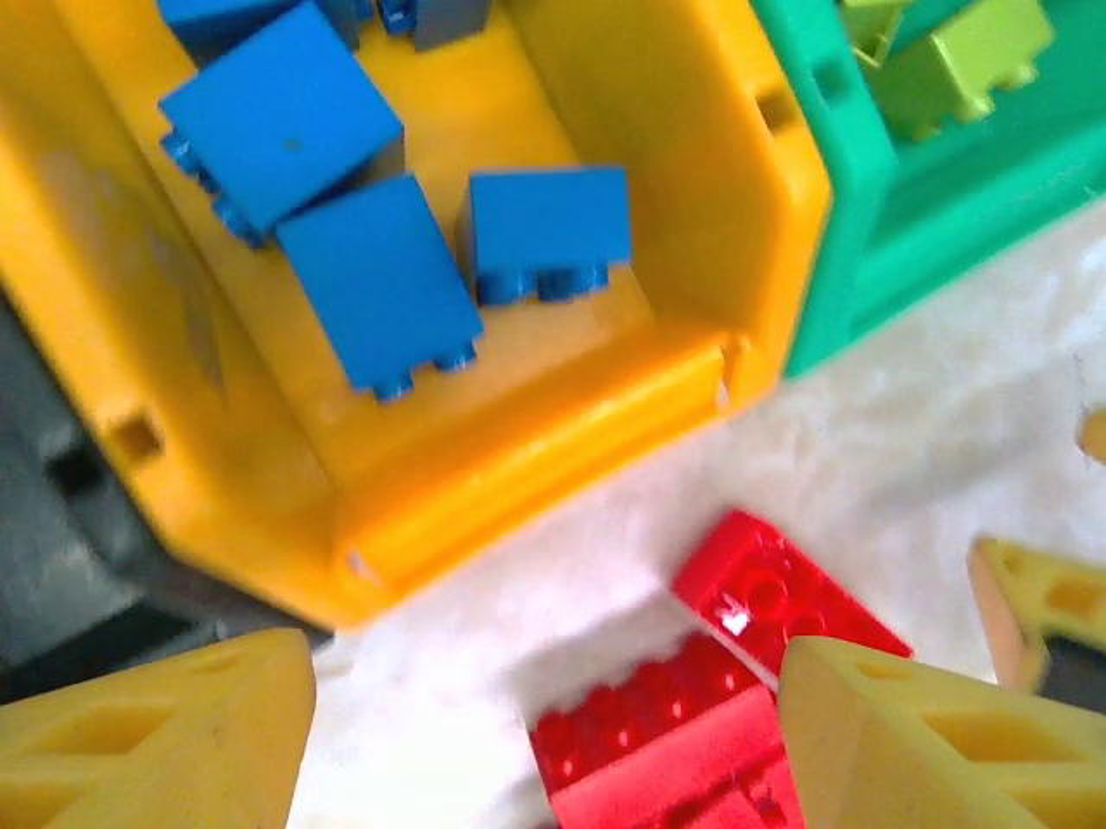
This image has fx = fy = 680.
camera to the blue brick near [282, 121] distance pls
138 mm
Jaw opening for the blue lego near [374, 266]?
31 mm
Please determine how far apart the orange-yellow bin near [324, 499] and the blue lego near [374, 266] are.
55 mm
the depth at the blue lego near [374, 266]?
144 mm
